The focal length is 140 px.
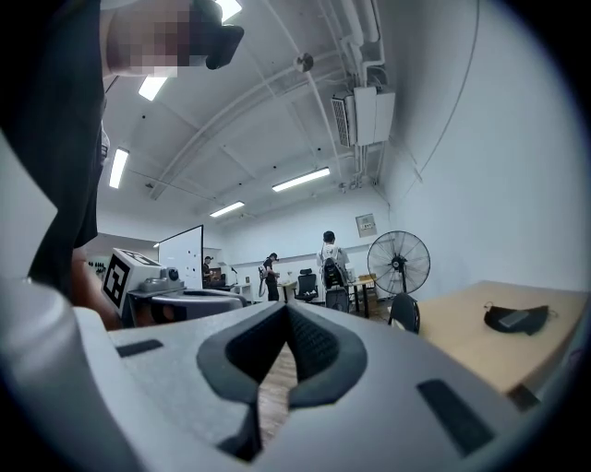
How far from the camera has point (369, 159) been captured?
2758 millimetres

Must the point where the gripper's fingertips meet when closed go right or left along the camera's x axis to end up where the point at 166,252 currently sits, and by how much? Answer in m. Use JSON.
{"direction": "left", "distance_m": 1.717}

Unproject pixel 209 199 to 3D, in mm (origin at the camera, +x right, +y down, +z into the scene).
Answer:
(-2270, -1097, 3710)

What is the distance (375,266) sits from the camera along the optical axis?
167.2cm

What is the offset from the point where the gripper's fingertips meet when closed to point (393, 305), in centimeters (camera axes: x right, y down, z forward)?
(74.5, 42.1, 65.0)

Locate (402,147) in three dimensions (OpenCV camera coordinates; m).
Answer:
(1.891, -1.457, 1.649)

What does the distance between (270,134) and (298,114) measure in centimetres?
64.3

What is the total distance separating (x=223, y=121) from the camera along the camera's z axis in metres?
1.860

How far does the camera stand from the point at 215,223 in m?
5.161

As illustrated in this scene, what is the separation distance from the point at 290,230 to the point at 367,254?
2.363 metres

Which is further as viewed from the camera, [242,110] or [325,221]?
[325,221]

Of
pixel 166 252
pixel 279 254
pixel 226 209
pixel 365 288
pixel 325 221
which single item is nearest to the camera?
pixel 166 252

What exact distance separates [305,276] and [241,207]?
122.40 inches

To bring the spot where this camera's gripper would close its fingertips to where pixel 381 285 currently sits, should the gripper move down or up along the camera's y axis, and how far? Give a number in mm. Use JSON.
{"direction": "down", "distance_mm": 596}

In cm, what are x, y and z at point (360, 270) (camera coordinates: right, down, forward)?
(199.5, 91.3, 342.2)

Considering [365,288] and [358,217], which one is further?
[358,217]

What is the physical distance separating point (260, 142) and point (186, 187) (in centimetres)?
245.9

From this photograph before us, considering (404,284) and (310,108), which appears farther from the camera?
(310,108)

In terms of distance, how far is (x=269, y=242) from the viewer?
465.1cm

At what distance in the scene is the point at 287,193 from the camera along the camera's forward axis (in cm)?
408.2

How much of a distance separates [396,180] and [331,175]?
1.546 metres

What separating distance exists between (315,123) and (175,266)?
316.3cm

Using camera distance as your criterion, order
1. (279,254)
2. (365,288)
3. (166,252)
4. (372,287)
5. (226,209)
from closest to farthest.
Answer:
(166,252) < (365,288) < (372,287) < (226,209) < (279,254)

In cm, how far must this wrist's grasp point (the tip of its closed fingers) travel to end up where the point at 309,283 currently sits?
399.5

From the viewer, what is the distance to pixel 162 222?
3411 mm

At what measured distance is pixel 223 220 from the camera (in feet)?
16.857

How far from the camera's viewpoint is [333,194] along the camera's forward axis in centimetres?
395.9
